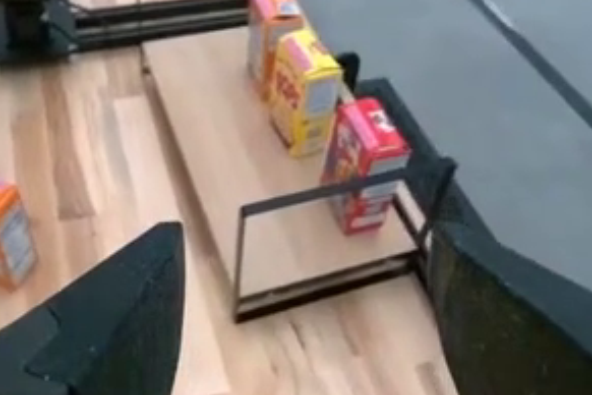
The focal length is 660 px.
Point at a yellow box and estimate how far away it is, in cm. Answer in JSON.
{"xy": [302, 96], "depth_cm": 69.9}
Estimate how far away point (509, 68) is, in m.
2.320
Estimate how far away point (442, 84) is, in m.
2.241
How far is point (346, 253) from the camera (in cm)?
67.1
